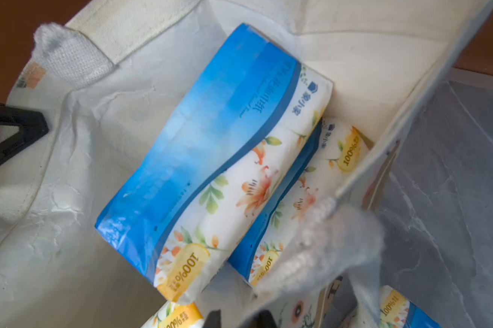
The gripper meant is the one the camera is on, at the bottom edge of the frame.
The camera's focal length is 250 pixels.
- Which side of the fingers is the bag at (x=24, y=299) on, and how far over in cm?
- left: 15.8 centimetres
- In the direction the fingers point, how far is the bag at (x=24, y=299) ahead of the jaws in cm?
- ~6.5 centimetres
